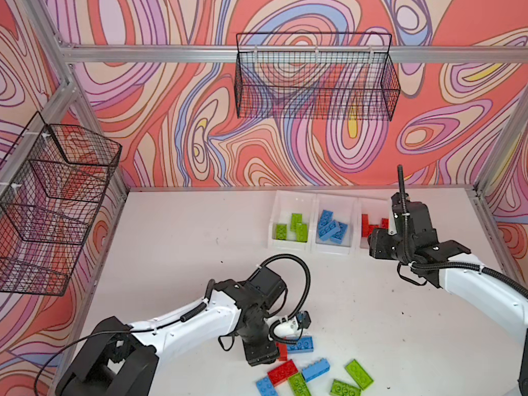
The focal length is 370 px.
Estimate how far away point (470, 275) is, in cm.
58.1
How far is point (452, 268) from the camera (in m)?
0.605
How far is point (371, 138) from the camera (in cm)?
115.4
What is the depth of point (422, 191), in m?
1.273
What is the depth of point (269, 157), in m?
1.200
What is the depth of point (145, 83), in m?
1.002
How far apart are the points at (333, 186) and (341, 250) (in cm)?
31.6
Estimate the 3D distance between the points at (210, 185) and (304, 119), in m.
0.392
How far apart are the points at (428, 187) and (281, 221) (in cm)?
54.5
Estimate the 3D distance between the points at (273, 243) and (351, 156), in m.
0.396
